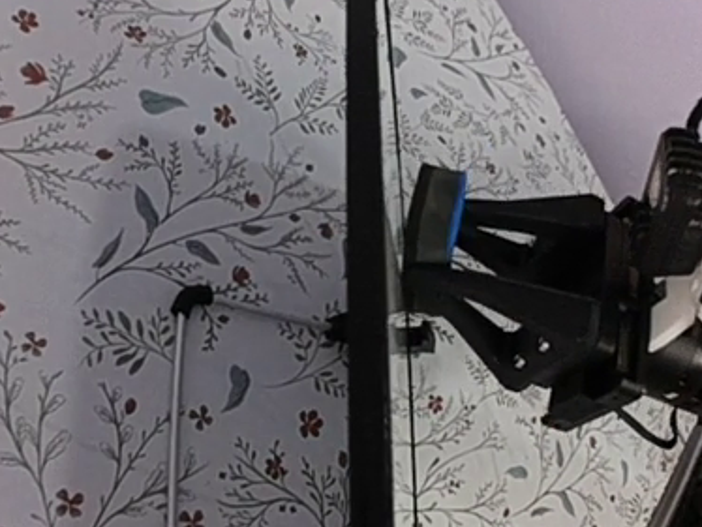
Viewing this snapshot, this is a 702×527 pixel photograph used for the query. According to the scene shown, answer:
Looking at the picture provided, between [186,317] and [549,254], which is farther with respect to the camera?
[186,317]

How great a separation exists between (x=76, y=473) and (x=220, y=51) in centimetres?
29.0

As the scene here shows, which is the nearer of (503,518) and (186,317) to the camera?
(186,317)

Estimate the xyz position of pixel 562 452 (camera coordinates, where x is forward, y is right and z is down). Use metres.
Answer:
(0.491, 0.173, 0.156)

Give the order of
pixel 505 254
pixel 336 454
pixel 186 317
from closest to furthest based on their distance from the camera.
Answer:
pixel 505 254
pixel 186 317
pixel 336 454

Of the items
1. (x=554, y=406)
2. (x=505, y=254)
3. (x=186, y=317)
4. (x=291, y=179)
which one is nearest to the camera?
(x=554, y=406)

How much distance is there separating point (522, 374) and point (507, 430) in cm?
20.7

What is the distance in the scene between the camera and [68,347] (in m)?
0.285

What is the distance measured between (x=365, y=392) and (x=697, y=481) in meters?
0.698

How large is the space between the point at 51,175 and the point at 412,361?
25.5 cm

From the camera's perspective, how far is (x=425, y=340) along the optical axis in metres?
0.436

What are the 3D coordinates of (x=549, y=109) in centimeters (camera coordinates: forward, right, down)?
(72.0, 23.4, -18.3)

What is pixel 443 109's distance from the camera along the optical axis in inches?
22.34

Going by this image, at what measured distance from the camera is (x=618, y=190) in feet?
2.546

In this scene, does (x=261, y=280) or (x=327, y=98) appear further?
(x=327, y=98)

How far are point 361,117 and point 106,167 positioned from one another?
10.53 inches

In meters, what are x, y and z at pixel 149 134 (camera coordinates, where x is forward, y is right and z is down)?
(0.360, -0.119, -0.076)

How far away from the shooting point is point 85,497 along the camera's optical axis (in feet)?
0.860

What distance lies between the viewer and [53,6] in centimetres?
34.5

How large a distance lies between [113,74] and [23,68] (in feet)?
0.186

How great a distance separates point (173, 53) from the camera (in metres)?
0.393

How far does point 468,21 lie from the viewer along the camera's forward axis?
2.209ft

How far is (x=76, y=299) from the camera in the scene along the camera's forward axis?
296 mm
